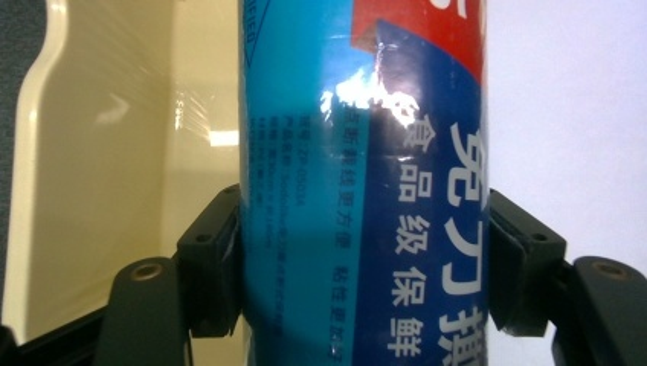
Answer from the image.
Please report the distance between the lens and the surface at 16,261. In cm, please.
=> Close to 16.3 centimeters.
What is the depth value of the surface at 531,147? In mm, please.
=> It's 362 millimeters away.
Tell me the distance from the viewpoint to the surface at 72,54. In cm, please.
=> About 18.3 centimeters.
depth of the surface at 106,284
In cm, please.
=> It's about 23.3 centimeters away.
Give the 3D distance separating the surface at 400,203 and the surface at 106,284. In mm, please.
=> Somewhere around 250 millimeters.
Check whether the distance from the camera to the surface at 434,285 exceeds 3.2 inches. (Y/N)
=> N
